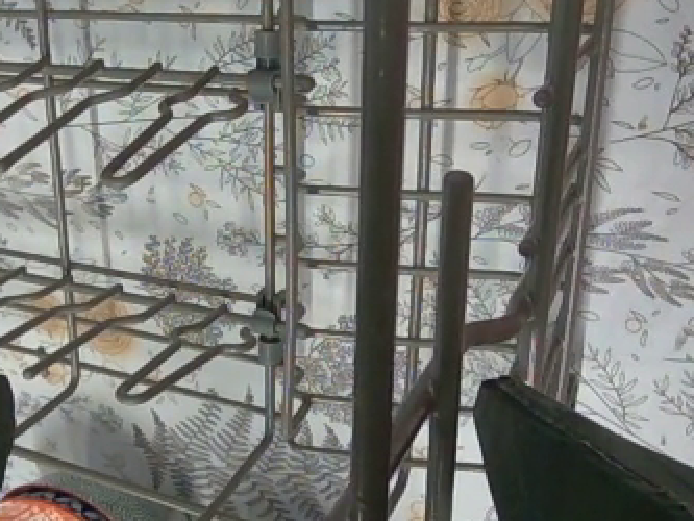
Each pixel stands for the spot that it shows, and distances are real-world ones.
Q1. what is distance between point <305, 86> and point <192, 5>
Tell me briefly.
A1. Somewhere around 6.2 centimetres.

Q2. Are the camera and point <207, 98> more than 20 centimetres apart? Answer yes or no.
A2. Yes.

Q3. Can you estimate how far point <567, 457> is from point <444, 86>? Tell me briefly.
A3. Around 24.1 centimetres, point to point.

